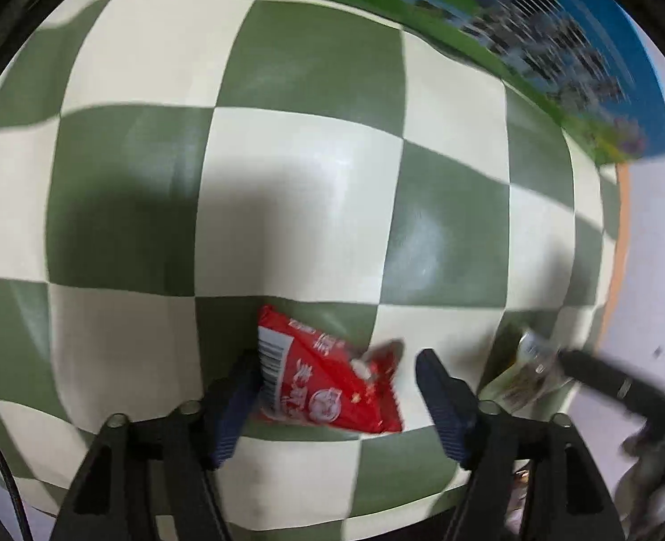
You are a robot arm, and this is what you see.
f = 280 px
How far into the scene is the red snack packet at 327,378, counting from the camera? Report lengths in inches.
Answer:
3.8 inches.
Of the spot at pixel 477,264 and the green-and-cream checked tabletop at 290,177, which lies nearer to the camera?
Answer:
The green-and-cream checked tabletop at 290,177.
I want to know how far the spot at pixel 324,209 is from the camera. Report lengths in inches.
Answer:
4.2 inches.
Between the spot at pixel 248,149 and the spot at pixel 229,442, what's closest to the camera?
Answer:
The spot at pixel 229,442.
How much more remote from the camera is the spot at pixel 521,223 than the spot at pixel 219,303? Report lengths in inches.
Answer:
1.4 inches.
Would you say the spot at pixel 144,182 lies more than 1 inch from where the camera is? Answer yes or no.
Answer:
Yes.
